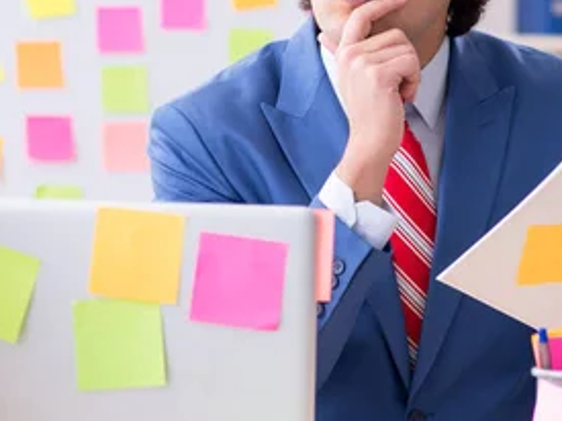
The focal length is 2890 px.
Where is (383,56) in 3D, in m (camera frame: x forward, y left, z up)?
(3.24, -0.11, 0.17)

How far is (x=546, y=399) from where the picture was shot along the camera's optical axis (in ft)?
8.08

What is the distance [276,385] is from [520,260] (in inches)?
11.7

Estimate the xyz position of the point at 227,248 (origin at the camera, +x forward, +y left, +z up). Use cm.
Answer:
(236, 4, -3)

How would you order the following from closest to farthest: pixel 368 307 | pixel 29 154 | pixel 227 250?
pixel 227 250, pixel 368 307, pixel 29 154

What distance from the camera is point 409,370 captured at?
133 inches

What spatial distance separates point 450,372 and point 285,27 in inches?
107

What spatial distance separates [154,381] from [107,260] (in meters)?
0.11

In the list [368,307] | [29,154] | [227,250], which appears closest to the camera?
[227,250]

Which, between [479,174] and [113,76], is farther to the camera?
[113,76]

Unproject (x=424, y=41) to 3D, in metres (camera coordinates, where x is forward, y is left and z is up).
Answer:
(3.65, -0.18, 0.21)

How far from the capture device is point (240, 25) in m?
6.02

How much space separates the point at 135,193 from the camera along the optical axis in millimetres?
5973

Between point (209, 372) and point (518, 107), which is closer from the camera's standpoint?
point (209, 372)

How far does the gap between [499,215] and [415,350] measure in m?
0.23

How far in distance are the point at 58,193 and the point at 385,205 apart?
259 centimetres

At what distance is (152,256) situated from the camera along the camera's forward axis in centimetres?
236

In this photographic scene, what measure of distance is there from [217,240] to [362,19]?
104 cm

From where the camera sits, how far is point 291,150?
3.48 m

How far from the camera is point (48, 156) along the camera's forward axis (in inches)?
233

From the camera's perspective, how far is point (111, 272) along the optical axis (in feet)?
7.78

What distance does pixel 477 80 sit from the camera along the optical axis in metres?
3.66

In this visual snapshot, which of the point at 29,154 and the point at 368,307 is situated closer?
the point at 368,307
